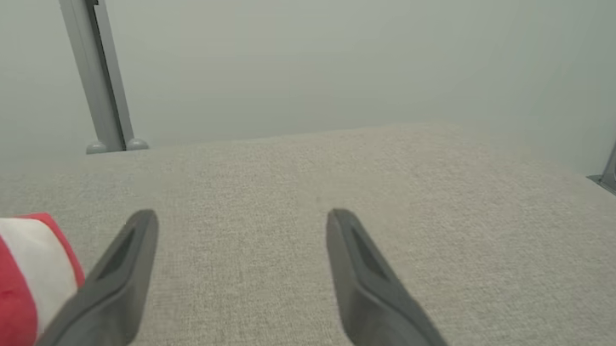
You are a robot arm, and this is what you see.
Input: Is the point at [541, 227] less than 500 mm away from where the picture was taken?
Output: yes
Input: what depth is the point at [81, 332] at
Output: 6.5 cm or so.
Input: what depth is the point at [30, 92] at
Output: Approximately 64.5 cm.
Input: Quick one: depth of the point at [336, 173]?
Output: 36.5 cm or so.
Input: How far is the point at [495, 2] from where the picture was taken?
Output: That's 74.9 cm.
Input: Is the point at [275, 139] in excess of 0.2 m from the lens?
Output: yes
